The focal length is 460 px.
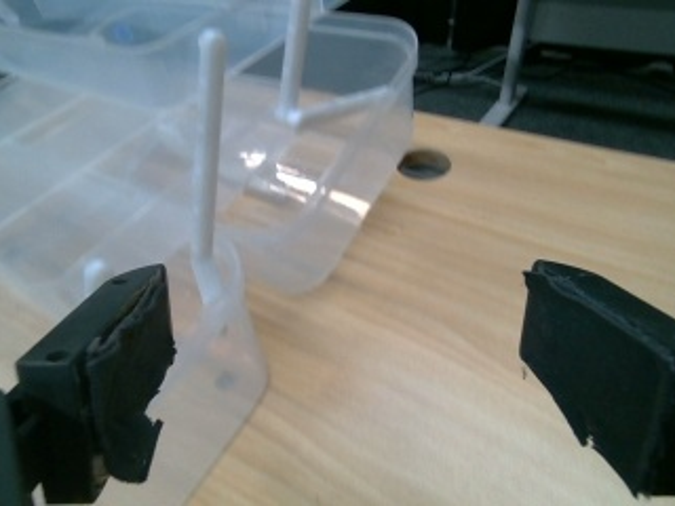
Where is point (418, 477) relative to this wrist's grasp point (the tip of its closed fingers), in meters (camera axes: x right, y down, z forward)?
(0.040, 0.111, 0.128)

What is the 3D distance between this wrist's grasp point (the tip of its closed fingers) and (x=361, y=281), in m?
0.23

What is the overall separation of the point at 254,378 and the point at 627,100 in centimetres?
185.3

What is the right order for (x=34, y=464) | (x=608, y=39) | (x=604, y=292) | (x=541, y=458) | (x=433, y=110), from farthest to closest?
(x=433, y=110)
(x=608, y=39)
(x=541, y=458)
(x=604, y=292)
(x=34, y=464)

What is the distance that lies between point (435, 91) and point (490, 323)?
5.530ft

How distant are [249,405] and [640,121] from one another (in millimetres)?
1739

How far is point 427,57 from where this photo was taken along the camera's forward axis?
2.02m

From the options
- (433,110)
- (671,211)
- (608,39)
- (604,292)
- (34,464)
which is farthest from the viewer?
(433,110)

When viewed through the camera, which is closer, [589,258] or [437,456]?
[437,456]

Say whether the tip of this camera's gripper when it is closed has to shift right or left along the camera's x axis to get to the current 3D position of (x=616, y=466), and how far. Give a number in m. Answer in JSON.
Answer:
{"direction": "right", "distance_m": 0.041}

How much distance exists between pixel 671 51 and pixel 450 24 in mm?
888

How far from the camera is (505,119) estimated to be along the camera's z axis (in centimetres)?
160.8

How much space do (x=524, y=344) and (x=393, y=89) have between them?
238 mm

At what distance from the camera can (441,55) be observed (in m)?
2.03

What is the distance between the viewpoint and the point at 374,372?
0.29 meters

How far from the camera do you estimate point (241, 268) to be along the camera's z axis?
0.703 ft

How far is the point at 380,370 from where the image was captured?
286 mm

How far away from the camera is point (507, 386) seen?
27.4 cm

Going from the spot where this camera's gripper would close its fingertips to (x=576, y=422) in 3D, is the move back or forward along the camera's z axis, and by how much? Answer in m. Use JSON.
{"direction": "back", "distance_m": 0.031}

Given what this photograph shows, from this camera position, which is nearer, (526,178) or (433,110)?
(526,178)

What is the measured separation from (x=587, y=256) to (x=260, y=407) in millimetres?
252

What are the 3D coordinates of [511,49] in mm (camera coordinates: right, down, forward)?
(565, -665, 1527)

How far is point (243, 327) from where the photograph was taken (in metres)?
0.23

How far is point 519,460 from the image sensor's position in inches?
9.61

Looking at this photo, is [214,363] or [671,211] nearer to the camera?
[214,363]

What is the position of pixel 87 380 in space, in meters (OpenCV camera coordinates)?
(-0.035, 0.018, 0.061)

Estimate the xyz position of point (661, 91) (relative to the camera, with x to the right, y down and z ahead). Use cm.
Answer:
(113.1, -56.6, 166.9)
